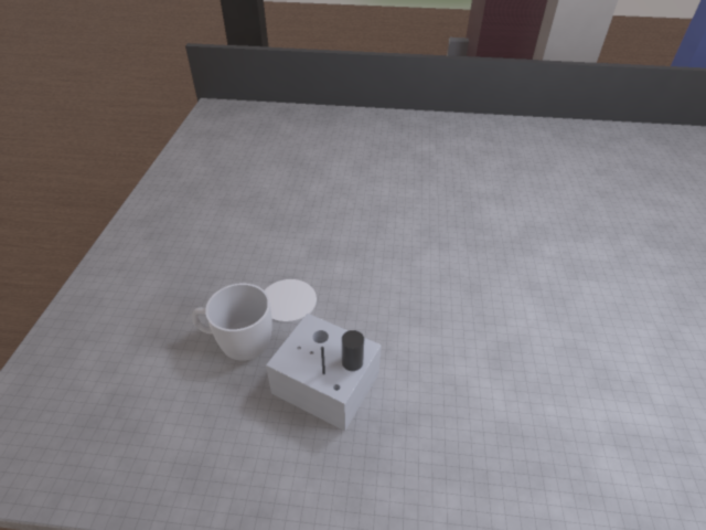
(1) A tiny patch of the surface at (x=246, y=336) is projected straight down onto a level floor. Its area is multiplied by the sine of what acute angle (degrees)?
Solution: 1°.
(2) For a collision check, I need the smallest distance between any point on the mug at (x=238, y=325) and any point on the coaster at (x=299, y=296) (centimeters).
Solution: 1.6 centimeters.
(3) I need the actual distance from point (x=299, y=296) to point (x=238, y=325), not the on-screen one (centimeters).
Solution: 11.4 centimeters.
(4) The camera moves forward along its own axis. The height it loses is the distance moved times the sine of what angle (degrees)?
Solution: 44°.
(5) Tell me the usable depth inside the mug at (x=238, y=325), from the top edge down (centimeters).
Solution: 7.9 centimeters.
